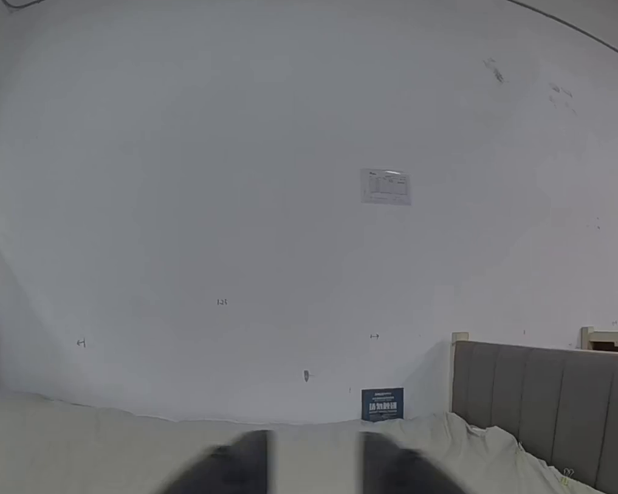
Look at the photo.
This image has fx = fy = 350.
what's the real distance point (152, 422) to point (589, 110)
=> Roughly 300 cm in a straight line.
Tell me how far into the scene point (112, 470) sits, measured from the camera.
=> Point (112, 470) sits about 61 cm away.
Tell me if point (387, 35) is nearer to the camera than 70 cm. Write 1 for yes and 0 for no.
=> 0
